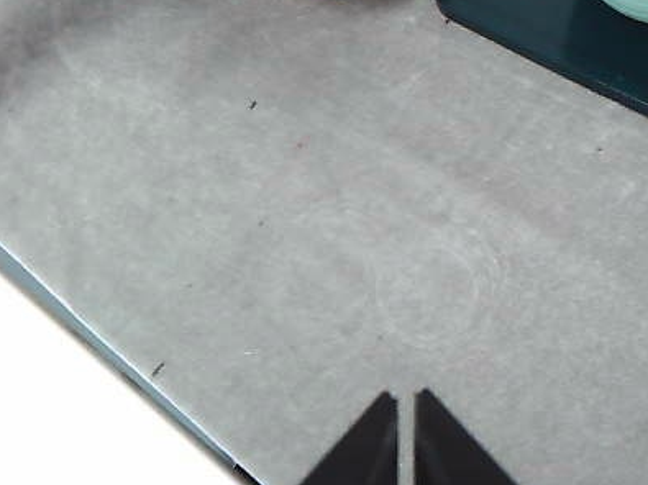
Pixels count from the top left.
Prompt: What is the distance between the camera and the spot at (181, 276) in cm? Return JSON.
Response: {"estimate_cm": 40.8}

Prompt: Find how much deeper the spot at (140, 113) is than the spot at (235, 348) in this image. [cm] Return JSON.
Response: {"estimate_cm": 8.2}

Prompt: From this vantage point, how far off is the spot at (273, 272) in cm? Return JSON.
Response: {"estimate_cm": 38.9}

